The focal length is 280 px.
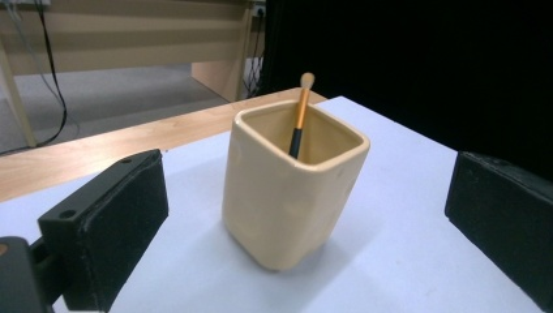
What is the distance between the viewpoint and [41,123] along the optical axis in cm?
146.4

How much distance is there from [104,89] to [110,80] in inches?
6.30

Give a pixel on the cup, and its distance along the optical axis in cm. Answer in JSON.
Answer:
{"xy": [294, 181], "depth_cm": 17.3}

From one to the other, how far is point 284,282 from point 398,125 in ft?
1.342

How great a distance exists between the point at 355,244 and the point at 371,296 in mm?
53

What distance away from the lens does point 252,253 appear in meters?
0.232

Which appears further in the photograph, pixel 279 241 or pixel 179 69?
pixel 179 69

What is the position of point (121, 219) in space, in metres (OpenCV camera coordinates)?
(-0.038, 0.016, 0.069)

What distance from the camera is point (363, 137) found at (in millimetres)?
216

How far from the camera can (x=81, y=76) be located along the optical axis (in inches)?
79.08

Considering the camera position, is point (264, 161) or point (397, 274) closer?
point (264, 161)

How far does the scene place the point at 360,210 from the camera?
0.316 metres

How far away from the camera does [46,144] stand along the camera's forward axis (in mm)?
1347

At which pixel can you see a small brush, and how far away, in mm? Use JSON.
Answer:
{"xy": [300, 114], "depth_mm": 236}

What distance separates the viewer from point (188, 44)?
1.615 meters

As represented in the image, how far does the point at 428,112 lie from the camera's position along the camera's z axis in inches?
42.20

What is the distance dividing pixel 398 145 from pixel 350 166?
1.010 ft

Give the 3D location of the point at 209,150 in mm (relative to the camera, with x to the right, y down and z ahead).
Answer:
(-84, -8, 355)

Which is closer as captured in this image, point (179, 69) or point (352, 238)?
point (352, 238)
